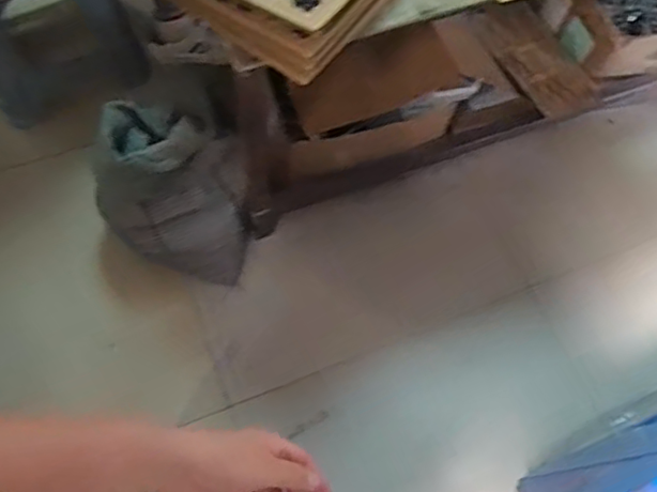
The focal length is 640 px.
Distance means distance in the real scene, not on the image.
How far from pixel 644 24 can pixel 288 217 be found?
124.5cm

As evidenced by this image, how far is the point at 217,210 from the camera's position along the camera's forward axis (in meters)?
1.604

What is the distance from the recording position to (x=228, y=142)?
157.1cm

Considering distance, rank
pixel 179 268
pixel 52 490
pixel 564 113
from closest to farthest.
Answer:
pixel 52 490
pixel 179 268
pixel 564 113

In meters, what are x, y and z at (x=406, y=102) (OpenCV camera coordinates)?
(0.194, -0.360, 1.597)

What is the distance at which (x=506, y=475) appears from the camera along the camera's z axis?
1.551 m

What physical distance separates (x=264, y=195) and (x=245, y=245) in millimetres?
197

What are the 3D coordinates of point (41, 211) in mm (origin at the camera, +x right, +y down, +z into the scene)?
(-848, -103, 1882)

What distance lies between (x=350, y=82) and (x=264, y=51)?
573mm

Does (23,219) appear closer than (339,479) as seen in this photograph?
No

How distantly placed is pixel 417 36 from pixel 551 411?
1006 millimetres

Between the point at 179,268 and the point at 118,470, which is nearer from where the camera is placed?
the point at 118,470

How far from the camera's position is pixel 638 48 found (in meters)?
1.824

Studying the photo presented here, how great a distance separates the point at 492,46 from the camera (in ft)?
6.024

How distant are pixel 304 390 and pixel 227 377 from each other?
199 millimetres

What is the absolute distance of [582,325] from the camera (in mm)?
1751

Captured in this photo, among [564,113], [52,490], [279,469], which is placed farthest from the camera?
[564,113]

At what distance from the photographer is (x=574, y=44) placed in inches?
74.67

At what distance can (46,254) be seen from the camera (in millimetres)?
1839

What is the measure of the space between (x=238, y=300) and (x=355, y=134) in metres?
0.545

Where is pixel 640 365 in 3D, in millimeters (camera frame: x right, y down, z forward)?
(832, 318, 1701)

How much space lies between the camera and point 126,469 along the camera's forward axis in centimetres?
50.5

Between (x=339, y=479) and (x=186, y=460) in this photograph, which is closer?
(x=186, y=460)
